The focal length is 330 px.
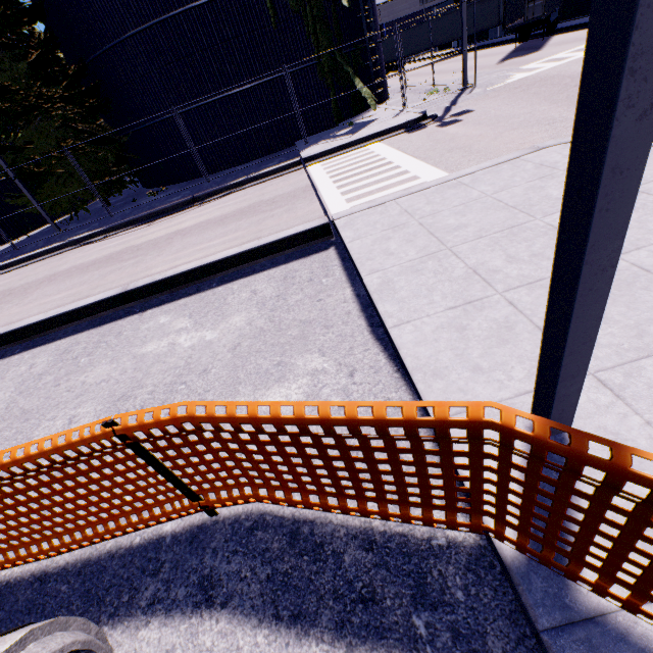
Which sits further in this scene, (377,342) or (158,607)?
(377,342)

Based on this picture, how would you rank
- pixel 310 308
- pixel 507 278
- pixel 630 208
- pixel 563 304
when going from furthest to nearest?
pixel 310 308 > pixel 507 278 > pixel 563 304 > pixel 630 208

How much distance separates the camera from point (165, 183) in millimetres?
18891

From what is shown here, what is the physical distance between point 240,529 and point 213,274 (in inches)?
213

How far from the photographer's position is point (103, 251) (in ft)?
37.3

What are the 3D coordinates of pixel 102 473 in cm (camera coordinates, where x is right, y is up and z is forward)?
(-151, -99, 220)

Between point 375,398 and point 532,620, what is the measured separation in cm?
176

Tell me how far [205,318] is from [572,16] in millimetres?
40345

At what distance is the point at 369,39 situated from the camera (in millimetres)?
17875

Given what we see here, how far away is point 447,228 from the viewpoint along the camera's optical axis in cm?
498

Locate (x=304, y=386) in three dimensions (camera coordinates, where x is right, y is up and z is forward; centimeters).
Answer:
(-24, -64, 351)

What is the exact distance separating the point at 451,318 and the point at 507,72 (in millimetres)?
19333

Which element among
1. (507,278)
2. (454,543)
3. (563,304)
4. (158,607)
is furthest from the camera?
(507,278)

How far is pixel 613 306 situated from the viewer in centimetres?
294

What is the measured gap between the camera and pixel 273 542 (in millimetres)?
2359

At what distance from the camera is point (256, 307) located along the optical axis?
5.70 m

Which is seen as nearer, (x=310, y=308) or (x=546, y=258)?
(x=546, y=258)

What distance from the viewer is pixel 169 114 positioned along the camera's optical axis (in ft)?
52.4

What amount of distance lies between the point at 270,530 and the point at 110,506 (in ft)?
3.94

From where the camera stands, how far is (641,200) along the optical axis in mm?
4094

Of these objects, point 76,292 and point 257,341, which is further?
point 76,292

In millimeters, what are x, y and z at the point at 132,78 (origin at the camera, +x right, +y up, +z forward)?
(-9153, 11699, 15375)

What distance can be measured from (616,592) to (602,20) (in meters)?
2.40
